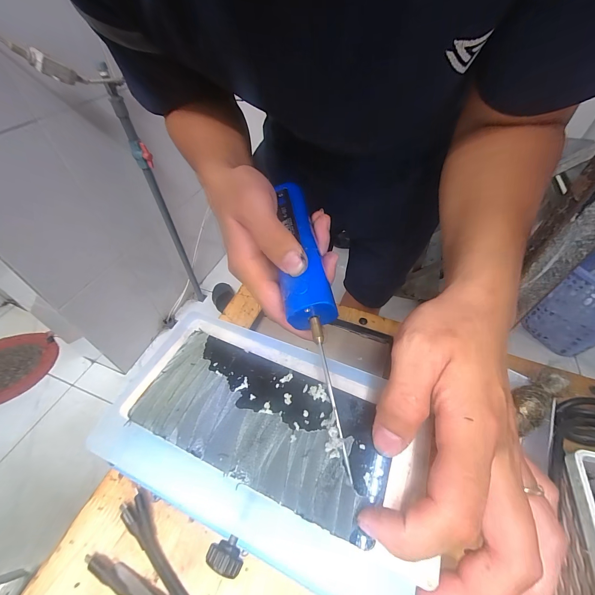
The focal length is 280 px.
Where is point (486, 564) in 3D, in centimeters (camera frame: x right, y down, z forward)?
(8.3, 11.8, 12.4)

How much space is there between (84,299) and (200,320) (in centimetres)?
80.5

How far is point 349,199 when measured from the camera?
486mm

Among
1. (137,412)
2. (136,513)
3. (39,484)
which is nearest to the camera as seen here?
(137,412)

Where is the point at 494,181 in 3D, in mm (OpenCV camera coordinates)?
(169, -100, 241)

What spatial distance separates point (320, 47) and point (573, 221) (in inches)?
15.03

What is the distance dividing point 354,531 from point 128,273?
101.9 cm

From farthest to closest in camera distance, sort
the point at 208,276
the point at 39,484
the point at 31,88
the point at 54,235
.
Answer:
1. the point at 208,276
2. the point at 39,484
3. the point at 54,235
4. the point at 31,88

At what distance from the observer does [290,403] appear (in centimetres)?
17.5

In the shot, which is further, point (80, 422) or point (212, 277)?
point (212, 277)

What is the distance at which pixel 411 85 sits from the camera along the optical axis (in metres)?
0.40

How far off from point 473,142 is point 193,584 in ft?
1.46

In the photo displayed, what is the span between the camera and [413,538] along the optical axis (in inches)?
4.51

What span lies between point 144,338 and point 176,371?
1057 mm

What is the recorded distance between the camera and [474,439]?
0.424ft

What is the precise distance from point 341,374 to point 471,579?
0.11 meters

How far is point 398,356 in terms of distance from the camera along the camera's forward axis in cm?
15.8

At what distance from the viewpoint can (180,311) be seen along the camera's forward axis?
4.018 feet

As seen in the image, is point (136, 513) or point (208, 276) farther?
point (208, 276)

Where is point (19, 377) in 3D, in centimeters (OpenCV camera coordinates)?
(-97.1, 28.1, 98.6)

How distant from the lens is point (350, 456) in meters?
0.16

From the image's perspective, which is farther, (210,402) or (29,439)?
(29,439)

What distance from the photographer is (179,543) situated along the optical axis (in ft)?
0.77
